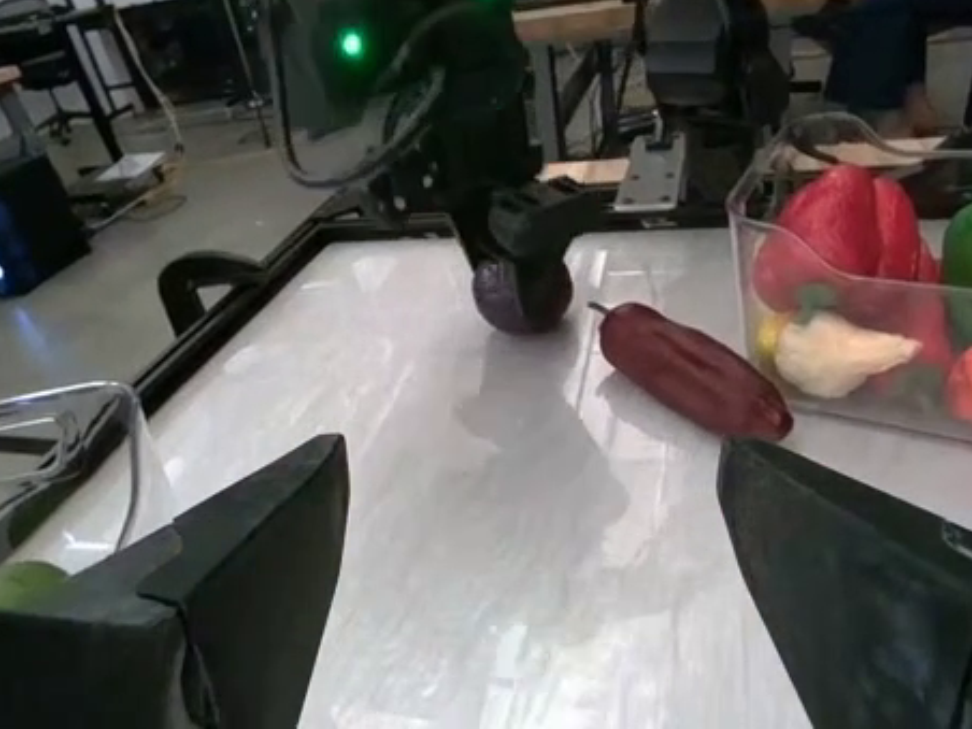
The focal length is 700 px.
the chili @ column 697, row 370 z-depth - 0.358 meters
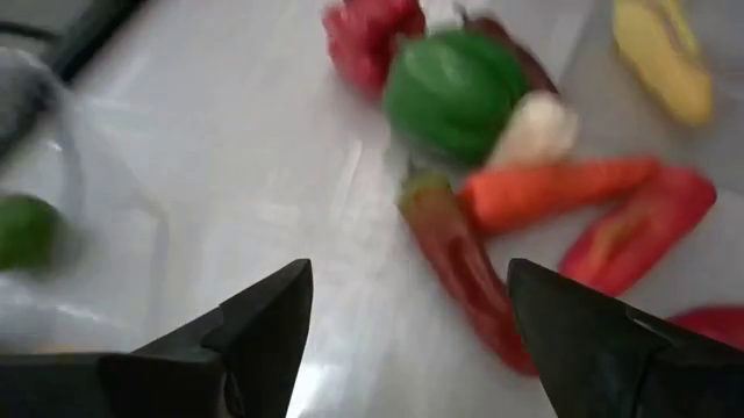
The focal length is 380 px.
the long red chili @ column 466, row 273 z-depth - 0.200 meters
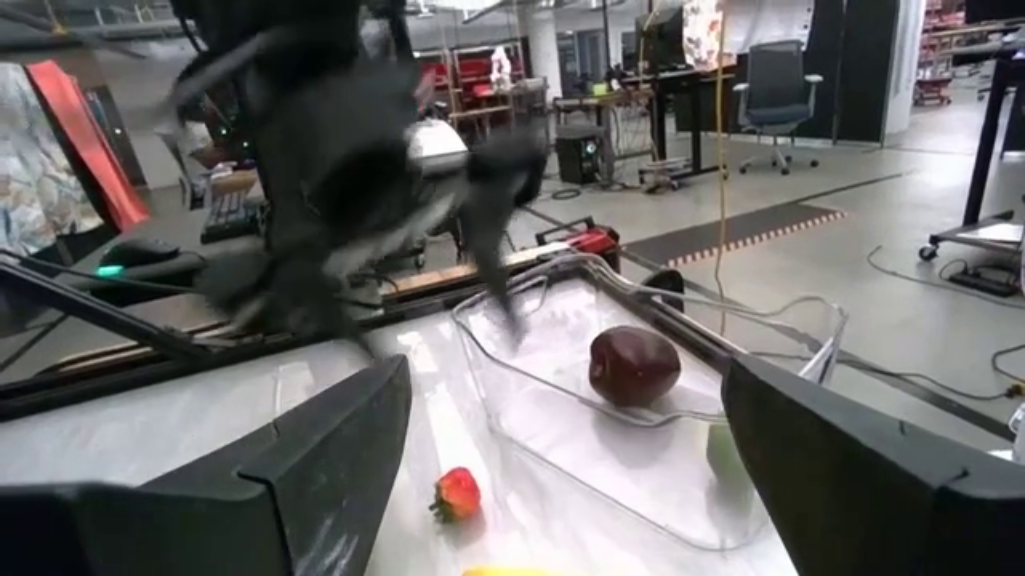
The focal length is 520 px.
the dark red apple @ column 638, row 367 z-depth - 0.409 meters
